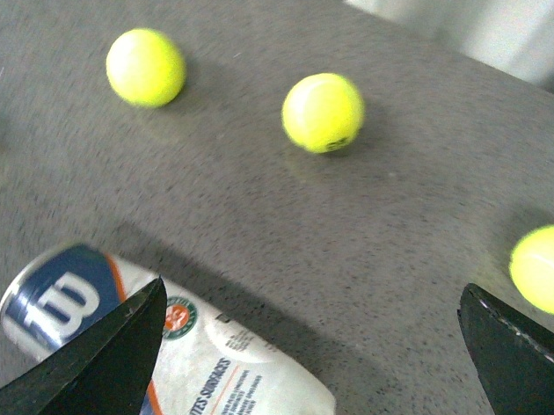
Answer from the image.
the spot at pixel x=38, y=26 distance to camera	42.1cm
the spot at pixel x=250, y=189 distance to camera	32.3cm
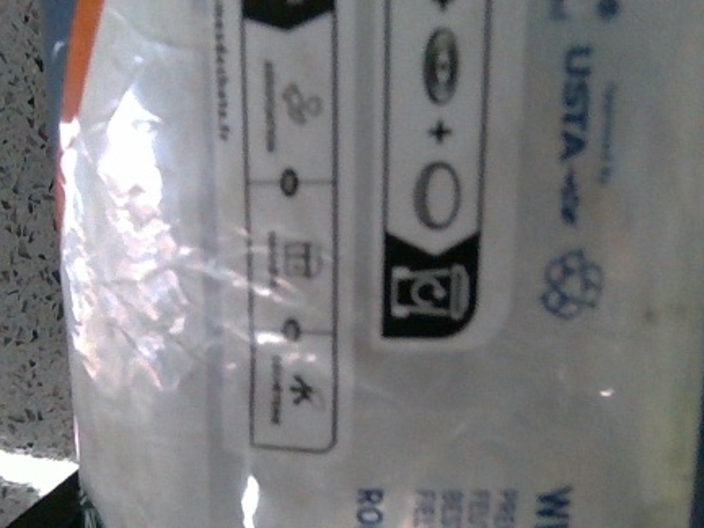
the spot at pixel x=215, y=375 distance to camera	6.0cm
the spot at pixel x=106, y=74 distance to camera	6.8cm
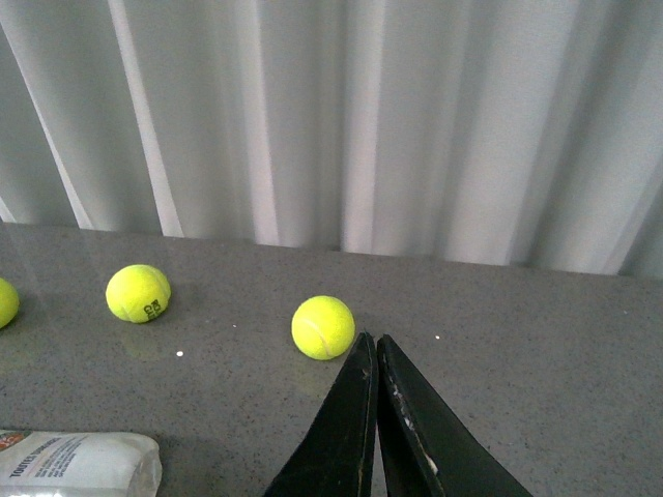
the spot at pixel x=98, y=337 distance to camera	47.7cm
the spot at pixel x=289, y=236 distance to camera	64.5cm
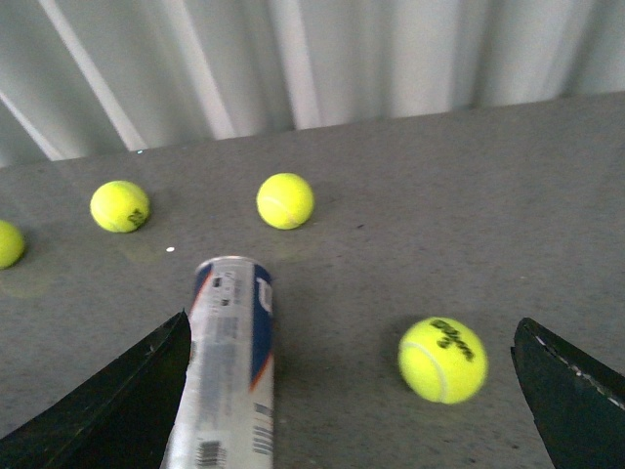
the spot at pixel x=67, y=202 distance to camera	60.1cm
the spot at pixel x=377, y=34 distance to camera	55.3cm
